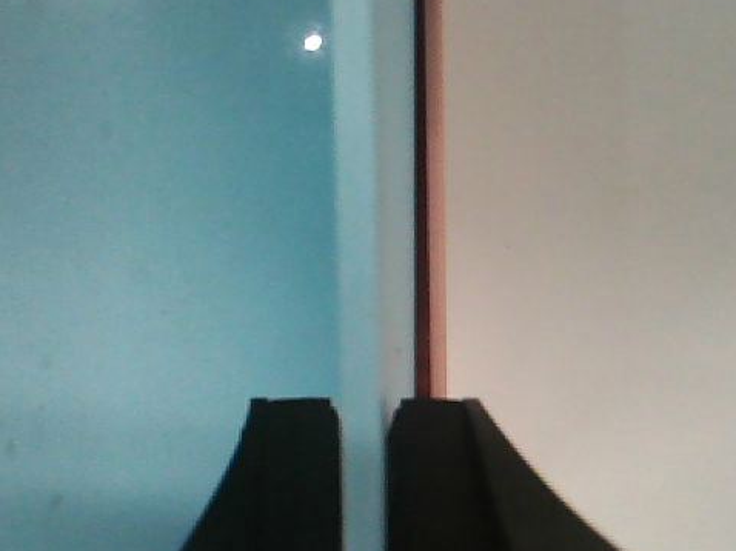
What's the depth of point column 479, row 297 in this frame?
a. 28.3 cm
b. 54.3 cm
a
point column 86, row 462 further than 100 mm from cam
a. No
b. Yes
b
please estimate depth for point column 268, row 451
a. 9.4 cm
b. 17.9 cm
a
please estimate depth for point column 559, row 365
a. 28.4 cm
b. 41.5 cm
a
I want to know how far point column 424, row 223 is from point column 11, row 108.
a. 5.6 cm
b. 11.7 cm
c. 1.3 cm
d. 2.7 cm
b
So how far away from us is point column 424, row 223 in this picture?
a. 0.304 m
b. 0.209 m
b
